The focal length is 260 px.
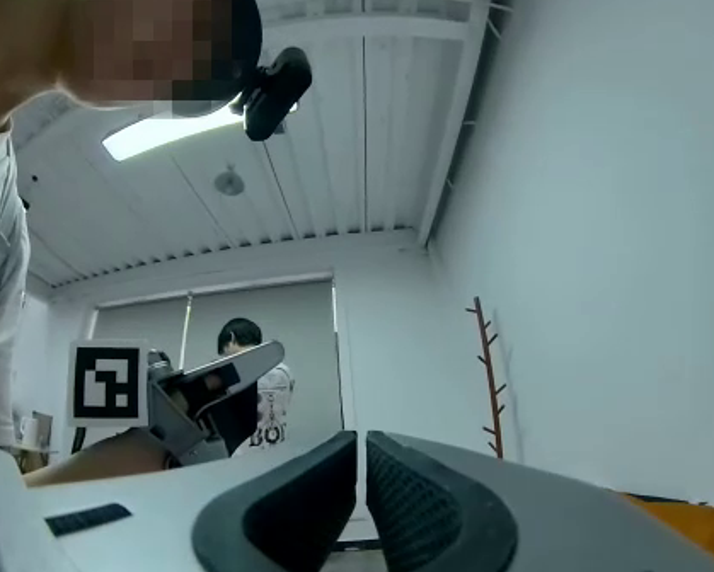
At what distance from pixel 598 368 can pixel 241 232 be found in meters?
2.63

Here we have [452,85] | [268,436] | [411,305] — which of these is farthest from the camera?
[411,305]

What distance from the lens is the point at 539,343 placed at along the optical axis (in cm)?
107.3

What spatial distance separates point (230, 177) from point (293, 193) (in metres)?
0.60

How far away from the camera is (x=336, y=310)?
220.4 cm

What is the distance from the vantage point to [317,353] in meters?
2.16

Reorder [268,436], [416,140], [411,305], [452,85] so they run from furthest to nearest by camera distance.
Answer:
[411,305] > [416,140] > [452,85] > [268,436]

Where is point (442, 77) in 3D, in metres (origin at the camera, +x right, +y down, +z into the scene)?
(0.480, -1.213, 1.236)

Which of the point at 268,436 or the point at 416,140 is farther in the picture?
the point at 416,140

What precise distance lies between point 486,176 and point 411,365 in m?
1.45

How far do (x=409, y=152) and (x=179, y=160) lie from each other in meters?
1.61

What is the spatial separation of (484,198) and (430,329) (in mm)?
1112

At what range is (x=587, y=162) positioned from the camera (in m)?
0.69

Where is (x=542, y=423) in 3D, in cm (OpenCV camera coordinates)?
(93.7, 68.1, 102.6)

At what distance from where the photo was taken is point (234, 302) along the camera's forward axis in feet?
7.92

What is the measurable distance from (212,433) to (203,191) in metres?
2.11

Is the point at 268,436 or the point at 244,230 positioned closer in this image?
the point at 268,436

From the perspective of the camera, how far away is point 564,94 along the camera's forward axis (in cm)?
69.0

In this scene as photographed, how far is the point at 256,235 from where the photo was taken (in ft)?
7.66

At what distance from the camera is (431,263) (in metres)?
2.33

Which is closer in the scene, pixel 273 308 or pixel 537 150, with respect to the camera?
pixel 537 150

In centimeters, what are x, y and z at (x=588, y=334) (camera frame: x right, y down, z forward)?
(88.8, 17.4, 77.6)

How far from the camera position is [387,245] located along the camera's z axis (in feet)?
7.86
